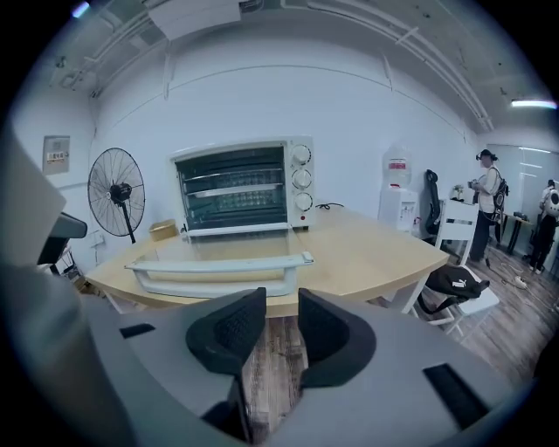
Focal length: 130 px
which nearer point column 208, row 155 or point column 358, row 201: point column 208, row 155
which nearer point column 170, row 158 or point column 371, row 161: point column 170, row 158
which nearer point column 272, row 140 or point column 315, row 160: point column 272, row 140
